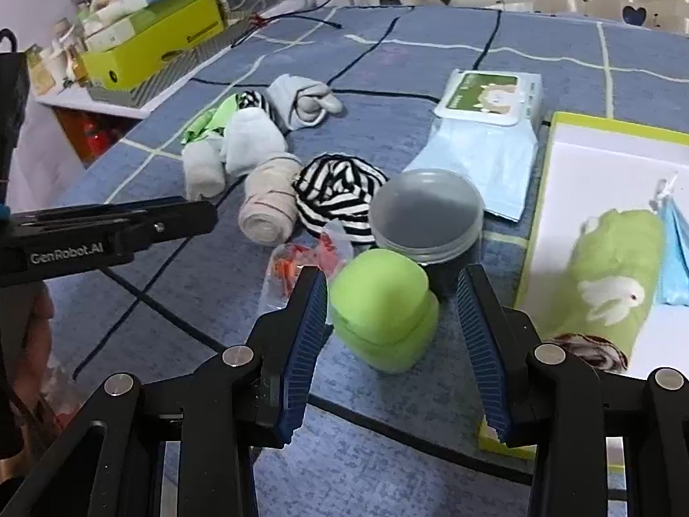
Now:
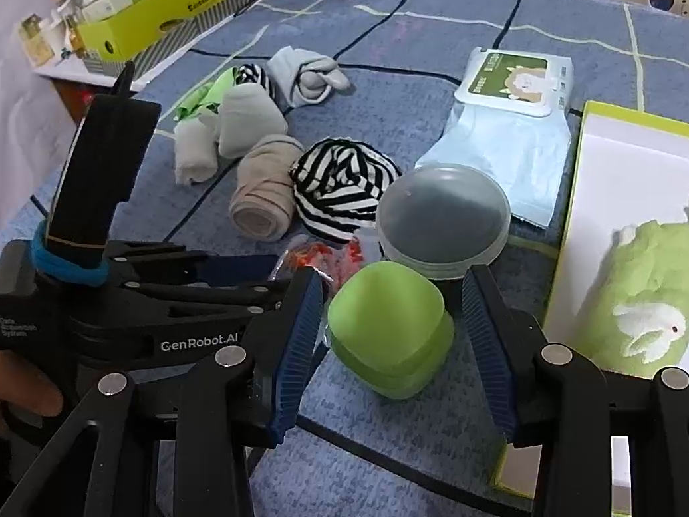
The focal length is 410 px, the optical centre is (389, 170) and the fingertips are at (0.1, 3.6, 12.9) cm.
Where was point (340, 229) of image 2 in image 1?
[338, 231]
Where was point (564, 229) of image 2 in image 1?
[533, 223]
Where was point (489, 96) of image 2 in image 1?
[463, 110]
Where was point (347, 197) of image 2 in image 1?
[343, 203]
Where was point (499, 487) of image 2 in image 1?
[487, 447]
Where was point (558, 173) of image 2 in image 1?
[526, 174]
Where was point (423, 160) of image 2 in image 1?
[409, 167]
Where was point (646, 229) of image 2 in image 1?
[607, 217]
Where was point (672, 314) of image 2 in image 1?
[630, 285]
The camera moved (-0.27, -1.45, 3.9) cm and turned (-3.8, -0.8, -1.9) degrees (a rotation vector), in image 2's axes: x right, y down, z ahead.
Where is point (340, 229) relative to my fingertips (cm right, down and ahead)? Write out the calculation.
Match in image 1: (338, 231)
Lens distortion: small
Corrected for the turn = (338, 231) rotated by (3.8, 0.8, 1.9) degrees = (343, 202)
Shift in y = 202 − 229 = -27 px
Pixels from centre = 202 − 170 = 32 px
Depth = (focal length × move down − pixels from centre × move ahead) ÷ shift = (410 × (-1.45) − 32 × 3.9) ÷ (-27) = (-594.5 − 124.8) ÷ (-27) = -719.3 ÷ (-27) = 26.6 cm
Right of the camera = (x − centre x) × depth ÷ focal length = (340 − 389) × 26.6 ÷ 410 = -3.2 cm
Down from the camera = (y − centre y) × depth ÷ focal length = (229 − 170) × 26.6 ÷ 410 = 3.8 cm
From the fingertips = (right, down, depth) − fingertips = (-3.2, 3.8, 26.6) − (0.1, 3.6, 12.9) = (-3.3, 0.2, 13.7) cm
Between the fingers? no
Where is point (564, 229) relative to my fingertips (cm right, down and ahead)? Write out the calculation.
Match in image 1: (533, 223)
Lens distortion: too large to triangulate
Depth ≈ 22.6 cm
Right of the camera ≈ 10.4 cm
Down from the camera ≈ 3.5 cm
From the fingertips = (right, down, depth) − fingertips = (10.4, 3.5, 22.6) − (0.1, 3.6, 12.9) = (10.3, -0.1, 9.7) cm
Between the fingers? no
